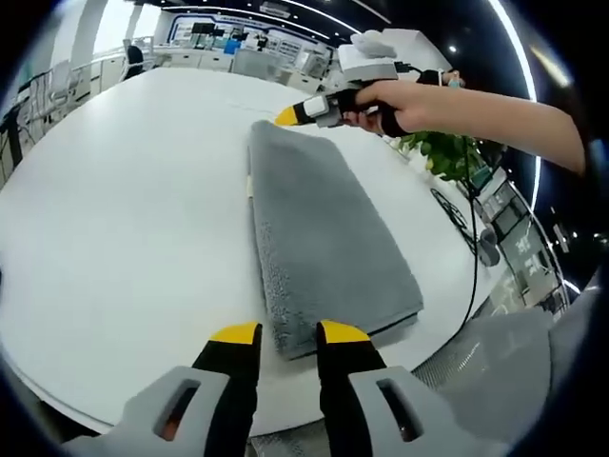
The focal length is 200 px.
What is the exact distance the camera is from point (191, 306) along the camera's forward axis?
127 mm

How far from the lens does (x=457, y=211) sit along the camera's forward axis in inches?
26.95

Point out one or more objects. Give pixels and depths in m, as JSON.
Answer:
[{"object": "grey towel", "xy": [324, 242], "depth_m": 0.189}, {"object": "white table", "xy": [124, 239], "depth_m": 0.128}]

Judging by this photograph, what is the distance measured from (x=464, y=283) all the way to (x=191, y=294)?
502 millimetres

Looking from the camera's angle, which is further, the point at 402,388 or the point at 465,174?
the point at 465,174

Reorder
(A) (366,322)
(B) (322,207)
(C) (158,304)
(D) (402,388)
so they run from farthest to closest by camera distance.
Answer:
(B) (322,207)
(A) (366,322)
(C) (158,304)
(D) (402,388)

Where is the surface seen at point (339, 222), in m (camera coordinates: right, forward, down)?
(0.044, 0.213, -0.011)

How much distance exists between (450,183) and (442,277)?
1.423 metres

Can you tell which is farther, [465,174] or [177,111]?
[465,174]

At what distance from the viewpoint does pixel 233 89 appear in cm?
50.3

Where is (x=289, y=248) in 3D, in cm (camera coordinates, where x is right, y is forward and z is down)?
(-0.7, 17.3, 1.3)

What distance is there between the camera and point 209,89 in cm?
44.1

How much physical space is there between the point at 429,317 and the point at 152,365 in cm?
30.9

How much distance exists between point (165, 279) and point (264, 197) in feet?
0.407

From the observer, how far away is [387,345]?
0.169 meters

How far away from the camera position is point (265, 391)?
0.354ft

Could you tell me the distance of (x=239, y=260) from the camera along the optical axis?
16.9 centimetres

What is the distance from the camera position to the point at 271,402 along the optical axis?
0.340 feet
